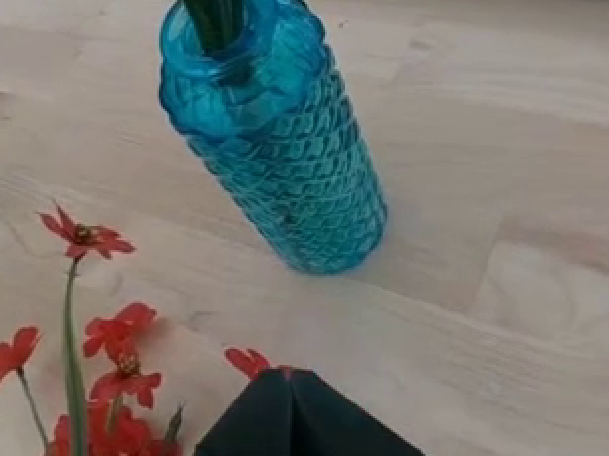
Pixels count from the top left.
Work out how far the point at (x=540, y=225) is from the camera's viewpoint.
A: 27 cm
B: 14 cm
A

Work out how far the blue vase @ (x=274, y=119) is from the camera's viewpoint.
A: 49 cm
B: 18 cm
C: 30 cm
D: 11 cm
B

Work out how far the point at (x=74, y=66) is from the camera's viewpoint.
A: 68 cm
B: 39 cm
B

